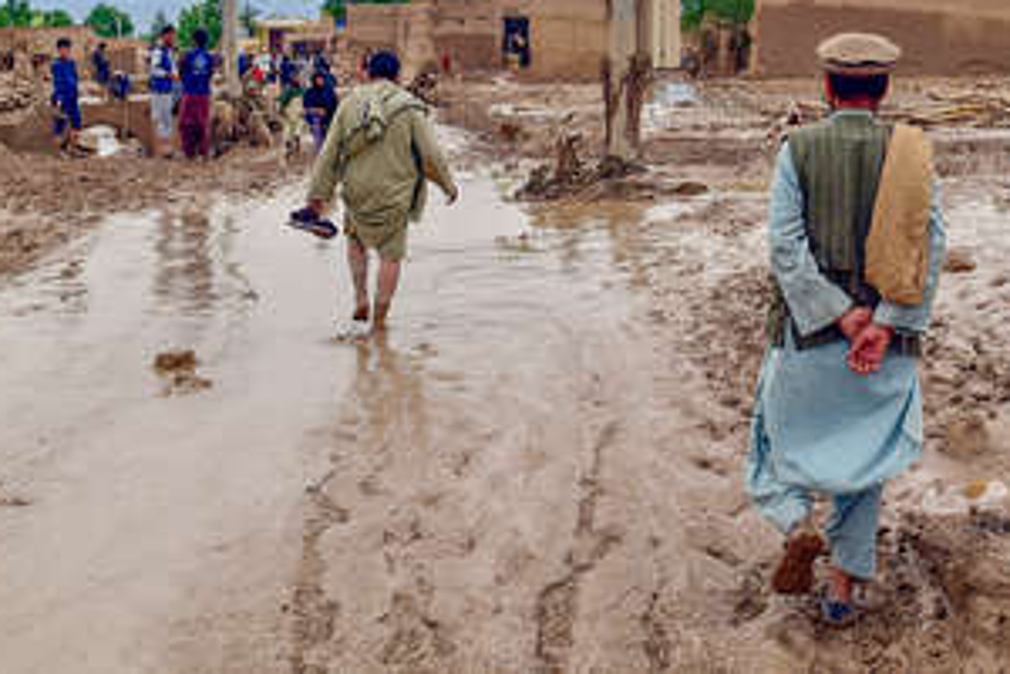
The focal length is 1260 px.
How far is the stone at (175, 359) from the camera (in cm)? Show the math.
Endpoints: (152, 361), (198, 361)
Actual size ≈ 21.7 cm
Apparent size = 198 - 152 = 46 px
Depth = focal length × actual size / apparent size = 1260 × 21.7 / 46 = 594.4 cm
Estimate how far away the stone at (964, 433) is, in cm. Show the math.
Endpoints: (940, 436), (990, 436)
Actual size ≈ 17.7 cm
Apparent size = 990 - 940 = 50 px
Depth = focal length × actual size / apparent size = 1260 × 17.7 / 50 = 446.0 cm
